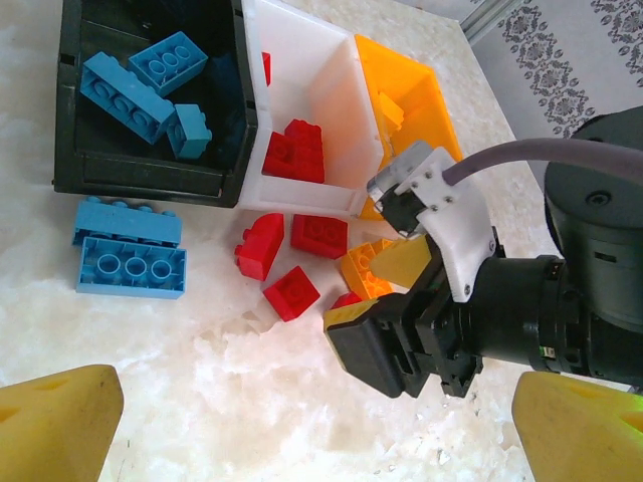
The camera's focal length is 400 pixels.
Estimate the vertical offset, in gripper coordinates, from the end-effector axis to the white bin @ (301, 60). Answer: up: 64 millimeters
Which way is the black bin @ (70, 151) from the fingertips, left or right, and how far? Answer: left: 147 millimeters
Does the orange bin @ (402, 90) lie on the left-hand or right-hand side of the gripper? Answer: right
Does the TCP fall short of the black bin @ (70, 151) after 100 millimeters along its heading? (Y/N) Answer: Y
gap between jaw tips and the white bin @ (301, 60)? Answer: 380 millimeters
